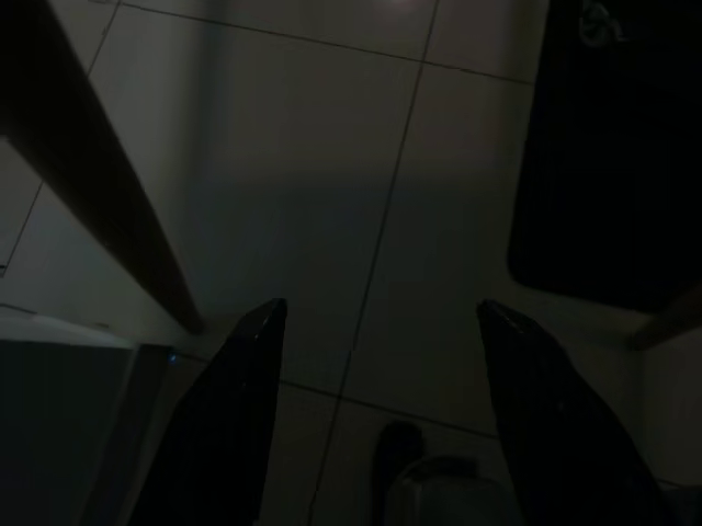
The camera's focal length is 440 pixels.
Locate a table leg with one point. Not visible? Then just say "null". (98, 186)
